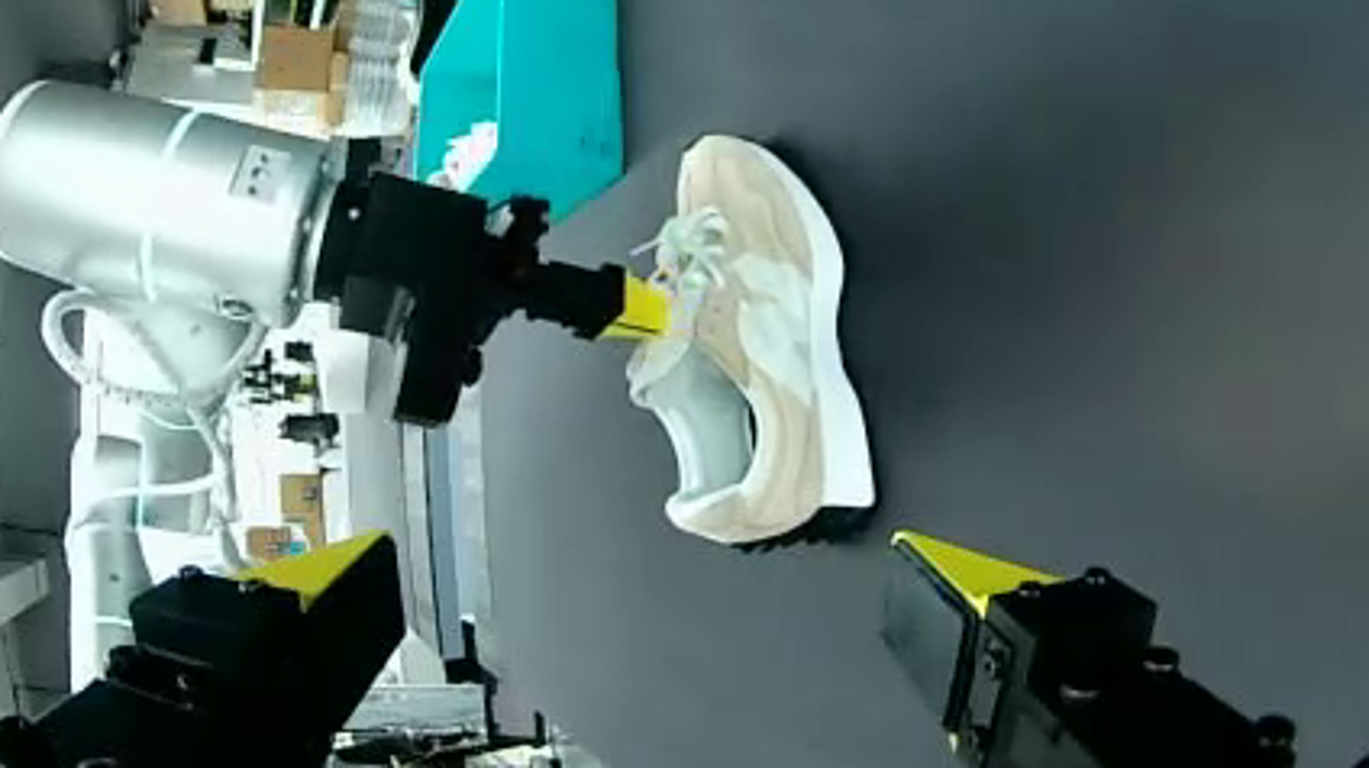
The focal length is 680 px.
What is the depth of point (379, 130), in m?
2.888
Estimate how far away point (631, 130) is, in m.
0.683
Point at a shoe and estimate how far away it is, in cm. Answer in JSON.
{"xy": [747, 388], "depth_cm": 38.2}
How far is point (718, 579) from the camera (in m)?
0.519
